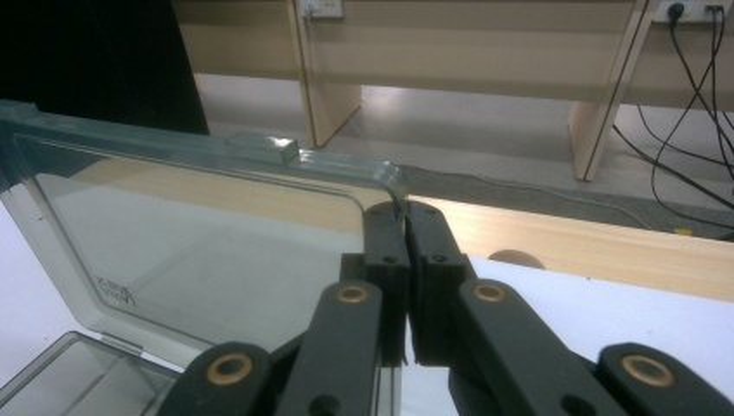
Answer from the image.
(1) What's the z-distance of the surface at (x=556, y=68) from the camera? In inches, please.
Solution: 52
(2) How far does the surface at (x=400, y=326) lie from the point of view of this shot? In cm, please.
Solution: 8
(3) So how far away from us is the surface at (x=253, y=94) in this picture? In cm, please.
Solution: 245
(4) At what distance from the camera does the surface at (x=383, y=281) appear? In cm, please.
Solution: 8
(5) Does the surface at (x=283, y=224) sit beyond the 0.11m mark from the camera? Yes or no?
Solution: Yes
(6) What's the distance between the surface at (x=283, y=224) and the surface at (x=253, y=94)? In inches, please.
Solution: 100
